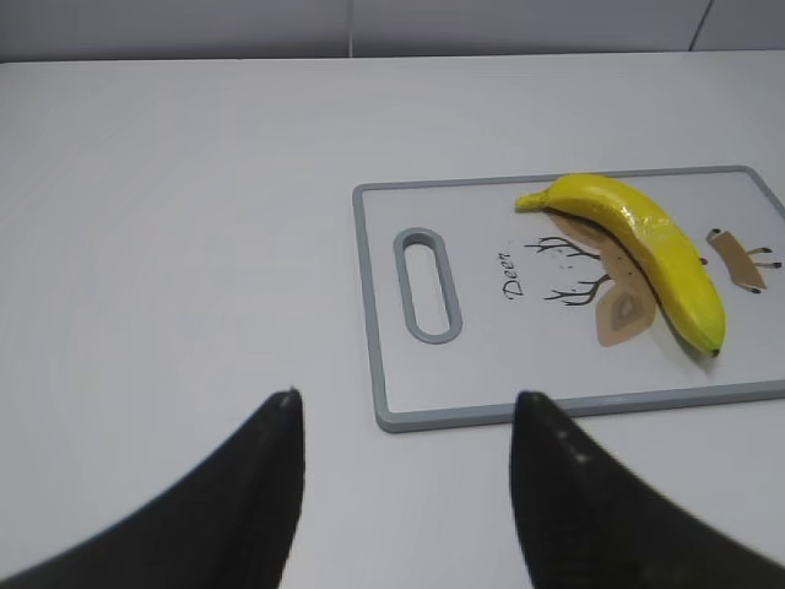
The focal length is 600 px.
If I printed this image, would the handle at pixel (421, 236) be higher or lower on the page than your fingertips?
higher
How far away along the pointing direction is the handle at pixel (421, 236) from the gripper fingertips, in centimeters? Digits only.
36.5
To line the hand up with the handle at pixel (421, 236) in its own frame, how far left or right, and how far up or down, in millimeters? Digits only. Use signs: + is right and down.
[17, 66]
